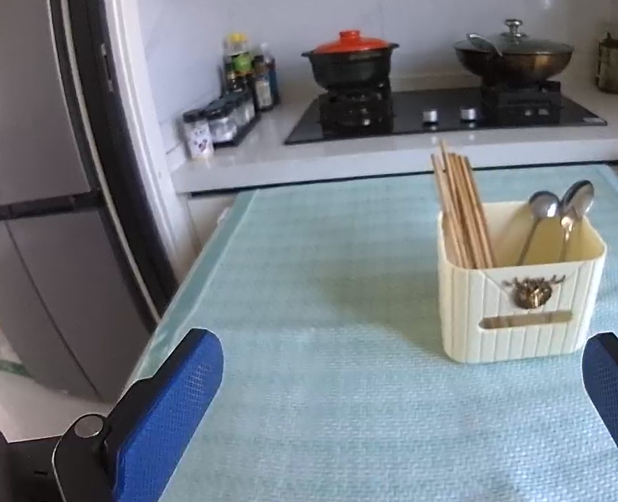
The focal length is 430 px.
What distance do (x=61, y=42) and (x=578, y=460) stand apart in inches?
42.92

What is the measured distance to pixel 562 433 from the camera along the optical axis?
321 millimetres

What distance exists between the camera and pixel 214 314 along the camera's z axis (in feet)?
1.900

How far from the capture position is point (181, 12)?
92.9cm

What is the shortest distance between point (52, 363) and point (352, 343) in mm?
1390

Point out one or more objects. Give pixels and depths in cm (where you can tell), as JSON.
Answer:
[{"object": "cream ribbed utensil holder", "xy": [519, 301], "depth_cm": 36.4}, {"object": "light green mat", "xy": [376, 448], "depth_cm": 36.6}, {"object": "fridge", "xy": [6, 113]}, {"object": "lidded wok", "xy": [516, 54], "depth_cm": 81.3}, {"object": "red lid", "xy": [350, 42], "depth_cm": 97.5}, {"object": "stove", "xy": [446, 109]}]

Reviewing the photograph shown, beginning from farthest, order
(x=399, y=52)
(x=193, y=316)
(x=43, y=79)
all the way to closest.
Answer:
(x=399, y=52) → (x=43, y=79) → (x=193, y=316)

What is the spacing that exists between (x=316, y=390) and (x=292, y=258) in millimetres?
262

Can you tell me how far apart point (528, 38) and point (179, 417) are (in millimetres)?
1140

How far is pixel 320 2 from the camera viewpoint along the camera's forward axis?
1185mm

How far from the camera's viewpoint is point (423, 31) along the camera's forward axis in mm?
1181

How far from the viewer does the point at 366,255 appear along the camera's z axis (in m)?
0.636

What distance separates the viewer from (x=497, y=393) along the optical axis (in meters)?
0.382

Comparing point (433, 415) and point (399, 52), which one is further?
point (399, 52)

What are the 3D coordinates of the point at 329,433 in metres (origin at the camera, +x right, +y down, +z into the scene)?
(0.014, 0.176, 0.392)

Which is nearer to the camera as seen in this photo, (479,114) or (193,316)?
(193,316)

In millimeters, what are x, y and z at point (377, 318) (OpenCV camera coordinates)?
(81, 83, 517)

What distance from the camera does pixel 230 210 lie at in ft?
2.783
